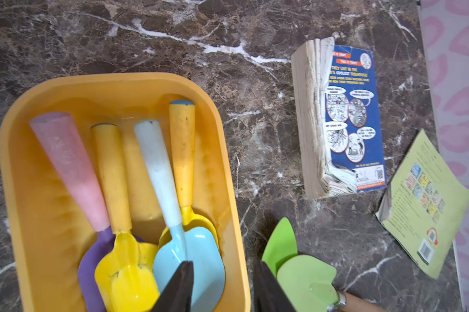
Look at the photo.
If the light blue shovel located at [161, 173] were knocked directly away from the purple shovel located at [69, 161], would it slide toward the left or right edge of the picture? right
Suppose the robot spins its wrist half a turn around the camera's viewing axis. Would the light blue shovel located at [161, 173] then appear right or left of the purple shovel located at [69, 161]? left
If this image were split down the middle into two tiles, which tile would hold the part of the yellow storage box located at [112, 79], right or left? left
